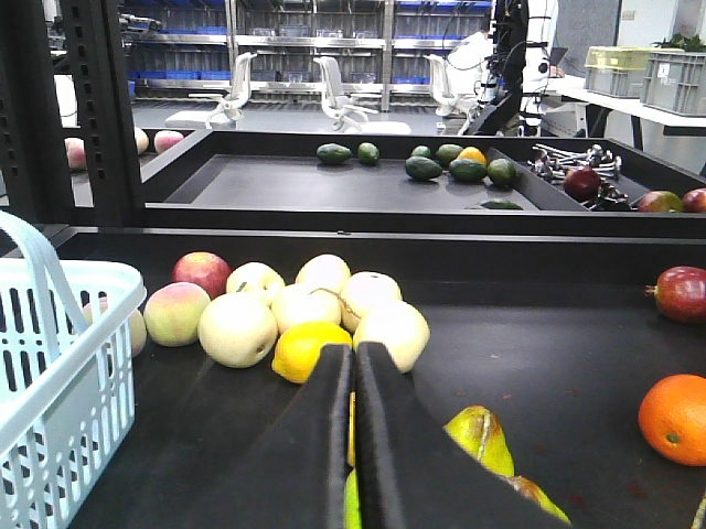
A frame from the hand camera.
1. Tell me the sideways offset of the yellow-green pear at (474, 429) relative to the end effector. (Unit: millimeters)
Roughly 95 mm right for the yellow-green pear at (474, 429).
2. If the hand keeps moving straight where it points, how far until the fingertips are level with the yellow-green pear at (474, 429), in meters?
About 0.231 m.
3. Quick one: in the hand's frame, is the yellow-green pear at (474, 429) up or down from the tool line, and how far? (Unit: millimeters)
The gripper's vertical error to the yellow-green pear at (474, 429), expressed in its own frame, is 203 mm down.
